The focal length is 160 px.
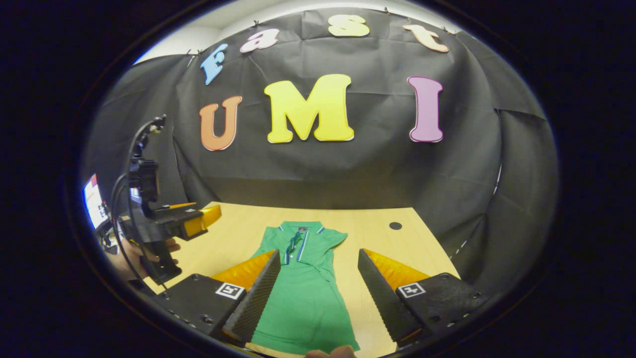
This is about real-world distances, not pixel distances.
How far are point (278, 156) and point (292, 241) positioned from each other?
0.379m

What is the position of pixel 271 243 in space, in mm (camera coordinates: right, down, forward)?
(-162, 230, 485)

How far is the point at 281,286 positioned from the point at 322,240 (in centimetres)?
22.3

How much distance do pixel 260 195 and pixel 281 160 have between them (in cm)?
22.8

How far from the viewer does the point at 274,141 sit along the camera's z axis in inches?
24.05

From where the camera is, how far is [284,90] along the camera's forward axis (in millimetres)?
527

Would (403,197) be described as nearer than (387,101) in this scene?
No

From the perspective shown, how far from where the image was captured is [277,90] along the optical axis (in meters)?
0.532

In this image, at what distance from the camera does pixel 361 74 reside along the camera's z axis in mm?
456

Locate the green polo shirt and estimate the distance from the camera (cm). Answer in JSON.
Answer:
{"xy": [303, 293], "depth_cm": 30.8}

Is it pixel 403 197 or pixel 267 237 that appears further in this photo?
pixel 403 197

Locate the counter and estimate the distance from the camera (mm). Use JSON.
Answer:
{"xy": [378, 233], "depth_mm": 535}

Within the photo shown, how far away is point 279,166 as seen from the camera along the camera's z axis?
64.1 cm

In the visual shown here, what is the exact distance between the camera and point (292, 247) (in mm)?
460

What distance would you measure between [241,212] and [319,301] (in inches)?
22.71

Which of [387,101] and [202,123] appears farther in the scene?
[202,123]

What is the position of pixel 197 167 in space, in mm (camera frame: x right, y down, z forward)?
(-691, -100, 706)

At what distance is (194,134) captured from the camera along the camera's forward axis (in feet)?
2.114

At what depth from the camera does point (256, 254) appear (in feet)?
1.419
